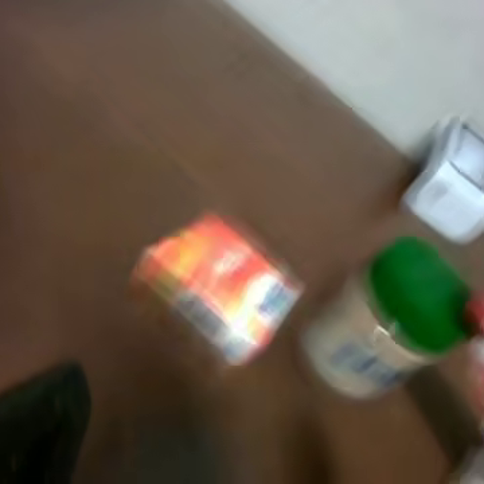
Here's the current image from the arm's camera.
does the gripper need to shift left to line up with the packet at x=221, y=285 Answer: yes
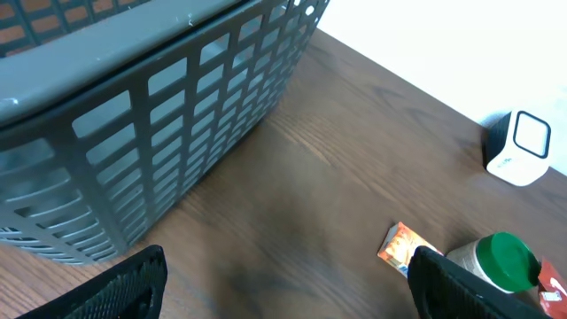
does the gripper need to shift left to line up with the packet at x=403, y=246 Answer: no
